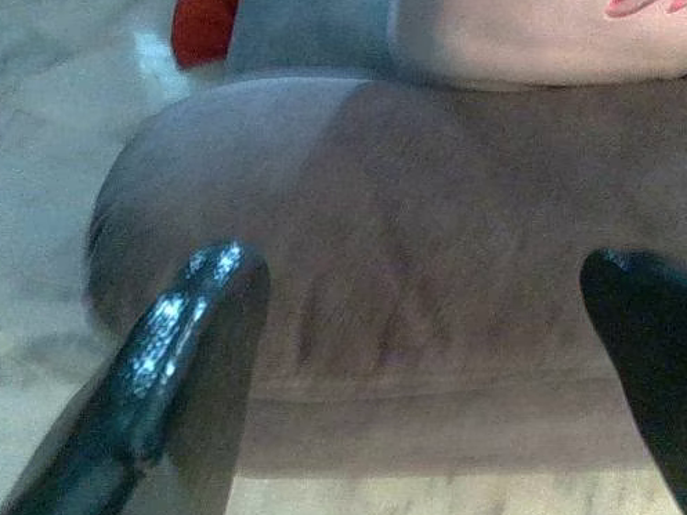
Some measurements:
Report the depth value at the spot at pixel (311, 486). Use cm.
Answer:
It's 71.6 cm away.
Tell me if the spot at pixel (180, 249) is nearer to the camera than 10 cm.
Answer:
no
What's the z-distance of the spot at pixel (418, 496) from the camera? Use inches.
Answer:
Estimated at 28.1 in.
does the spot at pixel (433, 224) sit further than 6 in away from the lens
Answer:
yes
